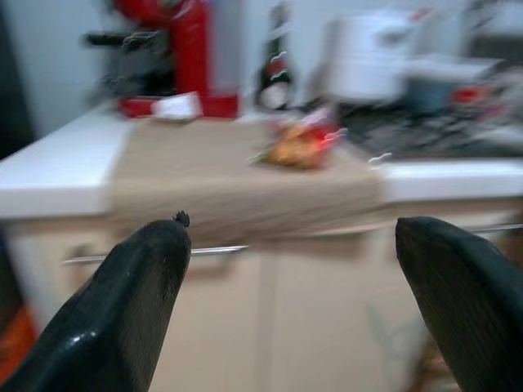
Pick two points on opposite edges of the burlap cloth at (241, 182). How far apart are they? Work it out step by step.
Actual size ~ 31.6 cm
Endpoints: (110, 182), (381, 182)
Size in pixels = 381 - 110 = 271 px
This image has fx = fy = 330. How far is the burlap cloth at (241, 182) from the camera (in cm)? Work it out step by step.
Distance = focal length * actual size / size in pixels = 330 * 31.6 / 271 = 38.5 cm
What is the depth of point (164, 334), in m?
0.088
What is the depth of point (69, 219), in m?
0.364
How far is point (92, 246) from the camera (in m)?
0.383
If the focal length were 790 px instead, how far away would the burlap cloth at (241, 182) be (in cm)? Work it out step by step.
Distance = focal length * actual size / size in pixels = 790 * 31.6 / 271 = 92.1 cm
